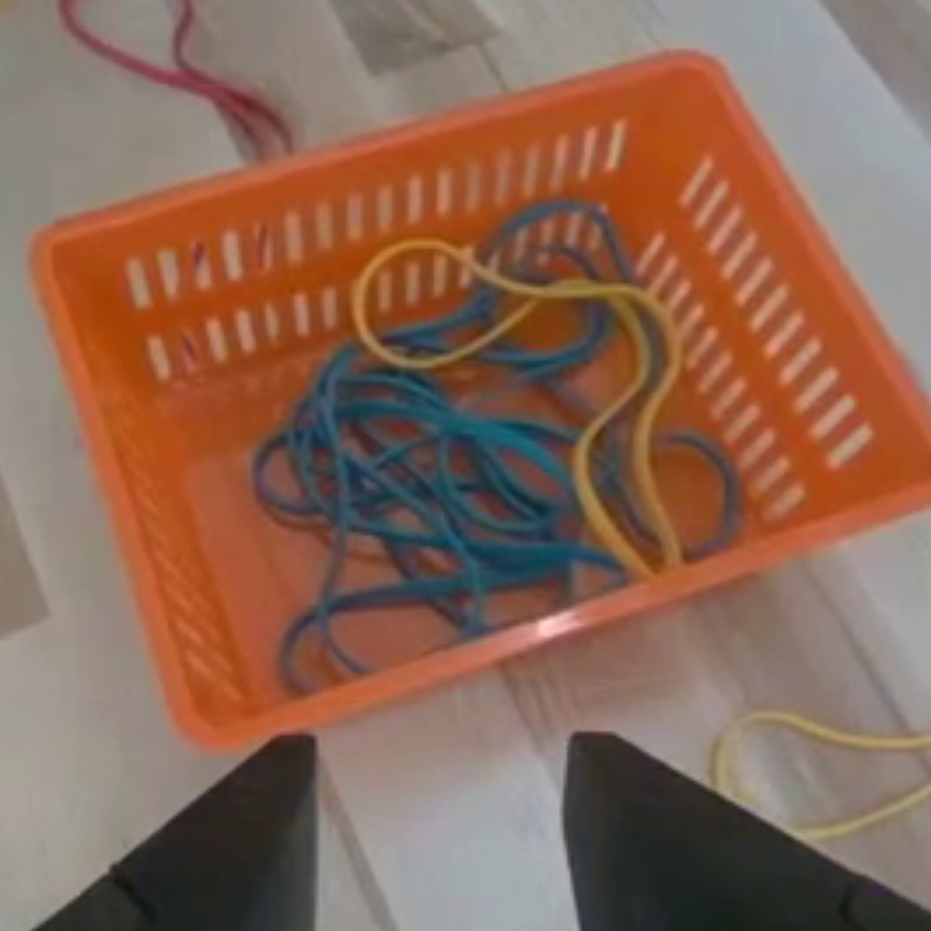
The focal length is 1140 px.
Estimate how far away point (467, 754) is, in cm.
24.9
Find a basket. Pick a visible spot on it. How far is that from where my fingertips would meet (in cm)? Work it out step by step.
Where the fingertips would meet: at (448, 775), depth ≈ 10.9 cm
Basket: at (197, 278), depth ≈ 24.8 cm
Ahead = object depth - fingertip depth = 24.8 - 10.9 = 13.9 cm
Right of the fingertips ≈ -4.1 cm
Down from the fingertips ≈ -8.5 cm
Distance = √(ahead² + right² + down²) = √(13.9² + (-4.1)² + (-8.5)²) = 16.8 cm
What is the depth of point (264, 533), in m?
0.26
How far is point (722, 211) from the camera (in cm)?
24.7
